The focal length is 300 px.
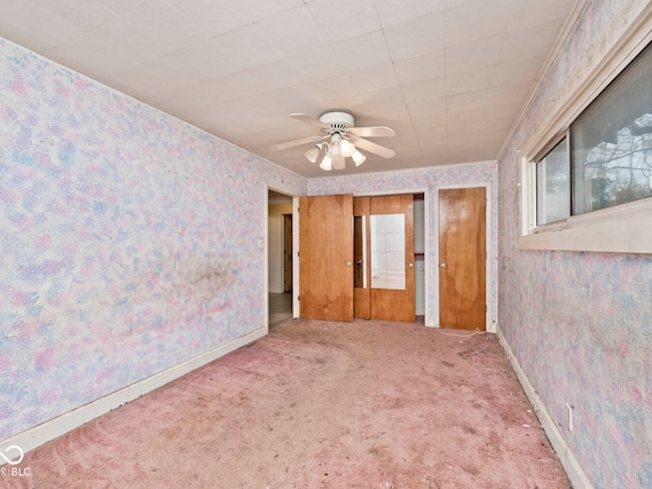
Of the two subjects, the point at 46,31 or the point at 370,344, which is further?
the point at 370,344

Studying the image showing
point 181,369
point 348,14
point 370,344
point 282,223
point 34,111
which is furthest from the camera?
point 282,223

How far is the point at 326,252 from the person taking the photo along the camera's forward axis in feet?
15.6

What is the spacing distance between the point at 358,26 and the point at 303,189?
11.4 feet

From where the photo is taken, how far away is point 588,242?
1322 mm

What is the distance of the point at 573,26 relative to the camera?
152cm

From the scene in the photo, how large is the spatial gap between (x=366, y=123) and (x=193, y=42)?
1.58 metres

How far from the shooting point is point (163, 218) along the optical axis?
8.55 feet

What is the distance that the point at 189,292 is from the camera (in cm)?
285

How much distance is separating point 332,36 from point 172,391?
285 centimetres

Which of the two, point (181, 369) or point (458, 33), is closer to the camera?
point (458, 33)

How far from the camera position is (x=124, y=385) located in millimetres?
2290

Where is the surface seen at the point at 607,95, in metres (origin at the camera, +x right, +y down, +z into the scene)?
(1.28, -0.68, 1.35)

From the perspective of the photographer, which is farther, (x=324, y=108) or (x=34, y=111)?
(x=324, y=108)

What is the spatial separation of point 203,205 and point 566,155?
2985 millimetres

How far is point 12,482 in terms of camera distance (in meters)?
1.54

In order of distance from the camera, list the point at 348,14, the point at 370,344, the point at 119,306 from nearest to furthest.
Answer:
the point at 348,14
the point at 119,306
the point at 370,344

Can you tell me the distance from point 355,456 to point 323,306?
3.05m

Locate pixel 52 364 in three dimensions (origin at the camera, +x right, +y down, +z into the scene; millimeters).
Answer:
(-1725, 759, 1869)

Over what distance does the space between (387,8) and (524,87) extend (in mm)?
1360

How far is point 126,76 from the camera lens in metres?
2.04

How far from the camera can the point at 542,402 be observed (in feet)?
6.57

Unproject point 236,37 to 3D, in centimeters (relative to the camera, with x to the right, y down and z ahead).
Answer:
(-50, -115, 166)
